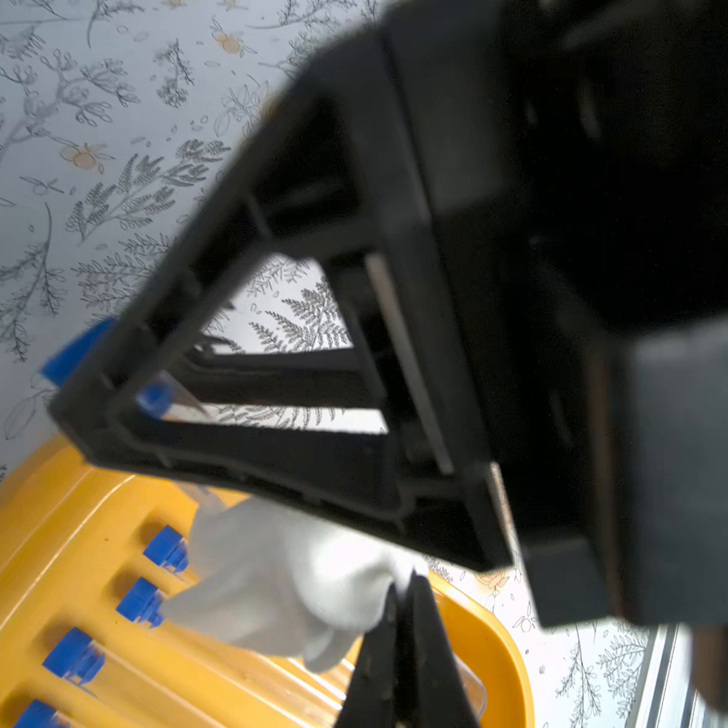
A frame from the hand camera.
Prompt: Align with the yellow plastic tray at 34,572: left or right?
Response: Left.

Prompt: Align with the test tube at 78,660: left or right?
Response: Left.

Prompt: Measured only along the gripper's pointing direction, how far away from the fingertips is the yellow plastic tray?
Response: ~6.1 centimeters.

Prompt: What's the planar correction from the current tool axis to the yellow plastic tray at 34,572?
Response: Left by 16.2 centimeters, down by 7.3 centimeters.

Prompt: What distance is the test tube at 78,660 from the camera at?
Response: ~17.4 centimeters.

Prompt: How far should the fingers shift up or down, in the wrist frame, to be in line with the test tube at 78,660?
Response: Down by 9.7 centimeters.

